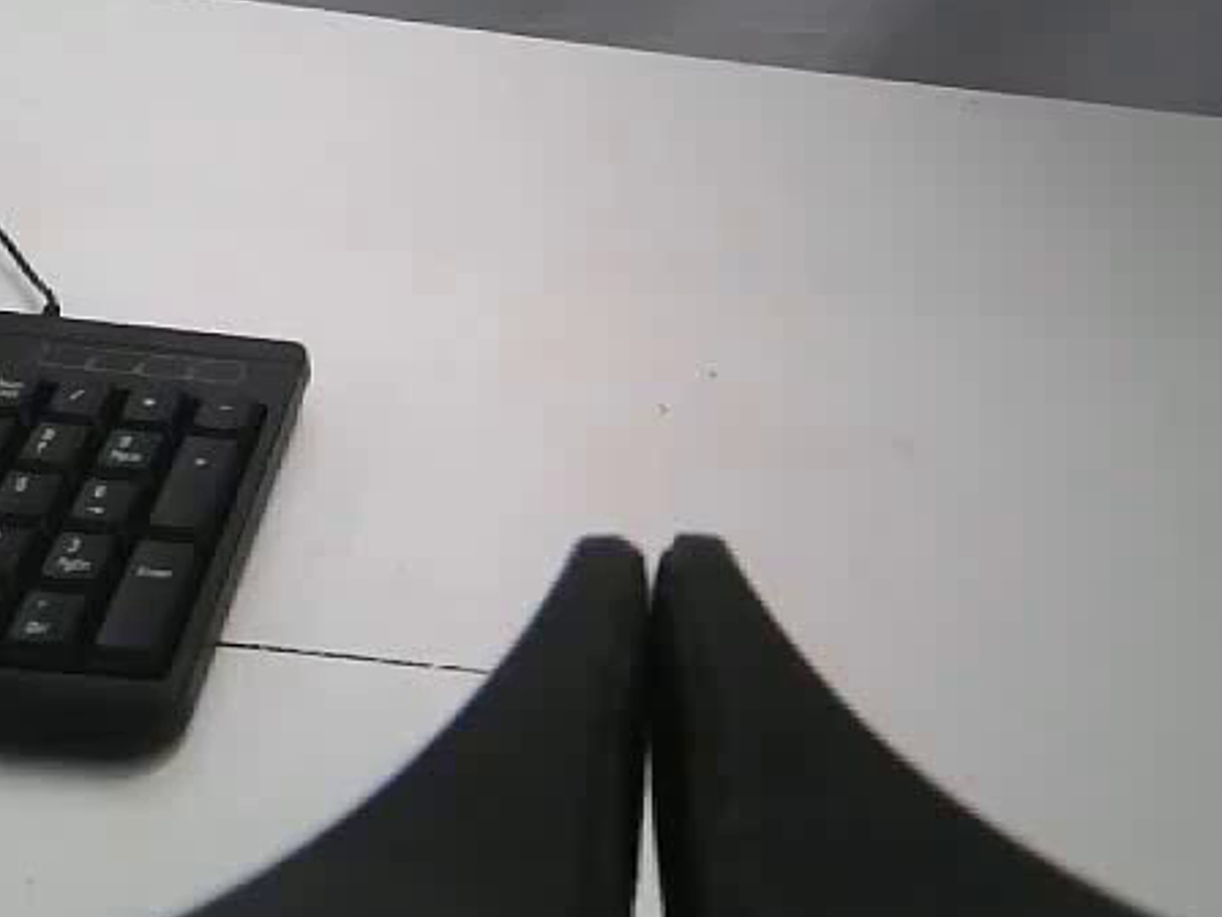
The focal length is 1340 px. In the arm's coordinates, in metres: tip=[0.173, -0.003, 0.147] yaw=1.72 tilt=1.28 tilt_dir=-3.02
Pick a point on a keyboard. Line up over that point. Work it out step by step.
Keyboard: pixel (17, 519)
Where the gripper would land: below the image
Offset right in the image ≈ -0.129 m
Offset up in the image ≈ 0.157 m
Image right, in the arm's axes = (cos(yaw), sin(yaw)) = (cos(1.72), sin(1.72)) = (-0.149, 0.989)
Image up, in the arm's axes = (-sin(yaw), cos(yaw)) = (-0.989, -0.149)
Move = offset right * image right + offset up * image up = -0.129 * (-0.149, 0.989) + 0.157 * (-0.989, -0.149) = (-0.136, -0.151) m
Goal = tip + move = (0.173, -0.003) + (-0.136, -0.151) = (0.037, -0.154) m
Distance to move = sqrt((-0.136)^2 + (-0.151)^2) = 0.203 m
Already lined up (within 0.02 m)? 0.203 >= 0.02, so no
